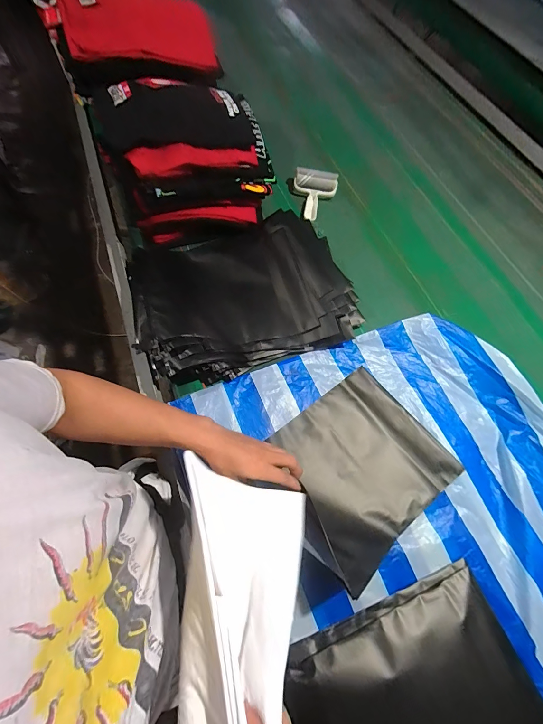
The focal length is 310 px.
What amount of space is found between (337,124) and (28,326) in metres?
1.72

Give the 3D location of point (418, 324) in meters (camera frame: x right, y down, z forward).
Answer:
(0.309, -0.079, 0.661)

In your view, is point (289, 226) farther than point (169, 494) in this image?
Yes

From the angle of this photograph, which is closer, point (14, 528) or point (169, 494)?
point (14, 528)

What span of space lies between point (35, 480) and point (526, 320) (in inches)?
43.57

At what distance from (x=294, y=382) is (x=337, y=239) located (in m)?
0.56

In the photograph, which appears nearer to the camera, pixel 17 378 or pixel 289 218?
pixel 17 378

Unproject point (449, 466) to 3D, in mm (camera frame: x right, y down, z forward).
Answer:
(320, 189, 570)

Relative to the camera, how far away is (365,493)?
1.802 feet

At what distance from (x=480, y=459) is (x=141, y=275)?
30.14 inches

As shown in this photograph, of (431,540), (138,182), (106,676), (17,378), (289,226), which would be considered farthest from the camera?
(289,226)

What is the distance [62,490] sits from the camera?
244 millimetres

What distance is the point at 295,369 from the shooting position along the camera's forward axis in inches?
25.18

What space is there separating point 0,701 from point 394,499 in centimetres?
52.6

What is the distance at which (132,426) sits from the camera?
16.39 inches

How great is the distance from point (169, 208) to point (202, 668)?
72.5cm

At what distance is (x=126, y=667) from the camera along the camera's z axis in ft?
0.85

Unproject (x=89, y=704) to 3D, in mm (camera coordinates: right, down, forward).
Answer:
(-127, 239, 217)

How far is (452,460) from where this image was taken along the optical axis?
0.57 meters

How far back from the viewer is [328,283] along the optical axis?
647mm

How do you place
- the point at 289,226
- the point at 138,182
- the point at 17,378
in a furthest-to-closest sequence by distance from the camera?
the point at 289,226 → the point at 138,182 → the point at 17,378

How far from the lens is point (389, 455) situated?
0.58 m

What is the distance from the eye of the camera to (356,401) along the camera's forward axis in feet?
2.04
